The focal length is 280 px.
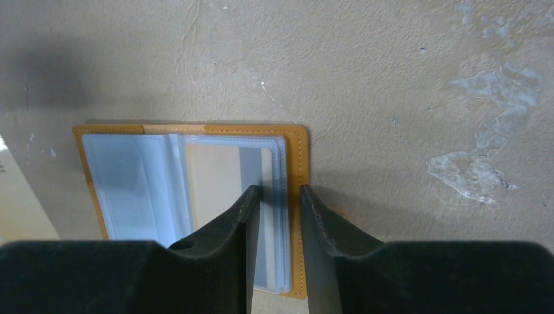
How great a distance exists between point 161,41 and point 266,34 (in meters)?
0.062

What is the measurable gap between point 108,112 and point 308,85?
13.2 centimetres

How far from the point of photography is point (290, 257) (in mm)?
164

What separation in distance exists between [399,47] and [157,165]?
0.480 feet

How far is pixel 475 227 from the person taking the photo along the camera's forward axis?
0.133 metres

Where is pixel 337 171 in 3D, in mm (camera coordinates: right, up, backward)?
(28, -5, -146)

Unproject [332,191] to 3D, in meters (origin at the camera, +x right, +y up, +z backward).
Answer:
(0.026, -0.016, -0.150)

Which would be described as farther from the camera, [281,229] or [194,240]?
[281,229]

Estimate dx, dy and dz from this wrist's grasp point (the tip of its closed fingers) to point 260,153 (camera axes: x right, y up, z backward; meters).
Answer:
(-0.010, 0.020, -0.002)

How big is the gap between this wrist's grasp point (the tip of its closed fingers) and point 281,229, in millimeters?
26

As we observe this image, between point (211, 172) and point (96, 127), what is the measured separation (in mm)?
88

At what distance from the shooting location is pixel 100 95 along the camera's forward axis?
18.0cm

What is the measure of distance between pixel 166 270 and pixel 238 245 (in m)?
0.042

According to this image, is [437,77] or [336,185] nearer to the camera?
[437,77]

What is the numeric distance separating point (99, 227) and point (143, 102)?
113 mm

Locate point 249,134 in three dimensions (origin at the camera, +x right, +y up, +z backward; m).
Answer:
(-0.018, 0.015, -0.152)

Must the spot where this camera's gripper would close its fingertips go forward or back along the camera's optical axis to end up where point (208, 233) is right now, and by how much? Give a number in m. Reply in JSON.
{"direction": "back", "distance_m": 0.065}

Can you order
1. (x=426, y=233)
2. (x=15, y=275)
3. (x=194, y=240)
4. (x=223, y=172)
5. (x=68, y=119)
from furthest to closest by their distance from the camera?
1. (x=68, y=119)
2. (x=223, y=172)
3. (x=426, y=233)
4. (x=194, y=240)
5. (x=15, y=275)

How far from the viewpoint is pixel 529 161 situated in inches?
4.67

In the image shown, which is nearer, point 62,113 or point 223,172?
point 223,172

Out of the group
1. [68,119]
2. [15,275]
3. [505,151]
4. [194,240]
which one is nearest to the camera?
[15,275]

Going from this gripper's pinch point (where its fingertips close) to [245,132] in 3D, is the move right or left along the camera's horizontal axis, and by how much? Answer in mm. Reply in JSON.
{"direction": "left", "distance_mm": 18}

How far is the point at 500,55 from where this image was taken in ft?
0.366

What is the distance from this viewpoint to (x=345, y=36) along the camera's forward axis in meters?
0.127

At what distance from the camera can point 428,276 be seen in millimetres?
32

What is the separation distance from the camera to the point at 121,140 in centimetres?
17.5

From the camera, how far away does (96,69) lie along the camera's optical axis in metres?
0.175
